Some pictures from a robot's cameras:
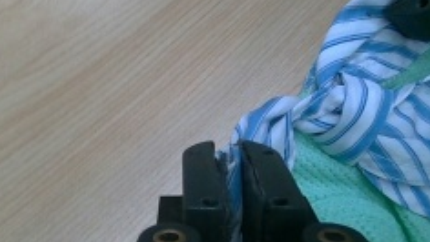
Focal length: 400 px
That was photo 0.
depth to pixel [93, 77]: 17.7 centimetres
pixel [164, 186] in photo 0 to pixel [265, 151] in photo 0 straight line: 7.2 centimetres
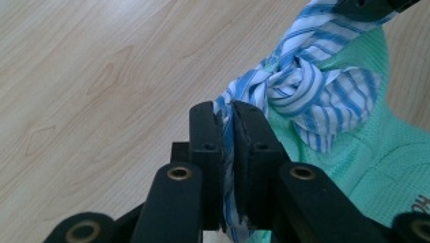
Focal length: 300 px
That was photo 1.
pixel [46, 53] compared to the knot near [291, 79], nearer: the knot near [291, 79]
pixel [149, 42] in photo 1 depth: 26.9 centimetres
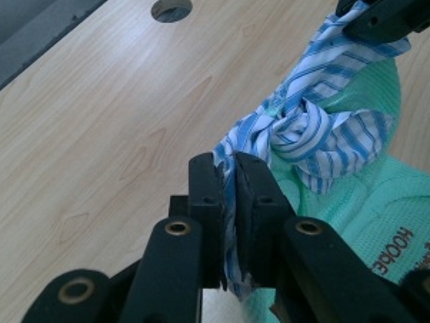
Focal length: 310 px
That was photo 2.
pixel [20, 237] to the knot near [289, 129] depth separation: 13.5 centimetres
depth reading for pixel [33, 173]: 26.8 centimetres
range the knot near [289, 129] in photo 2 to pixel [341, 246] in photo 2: 5.0 centimetres
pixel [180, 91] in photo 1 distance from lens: 24.8 centimetres
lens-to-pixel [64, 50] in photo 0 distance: 18.3 centimetres
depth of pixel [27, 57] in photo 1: 26.5 centimetres
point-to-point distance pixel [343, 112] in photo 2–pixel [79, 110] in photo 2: 25.3 centimetres
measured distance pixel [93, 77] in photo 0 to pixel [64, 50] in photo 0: 2.1 centimetres
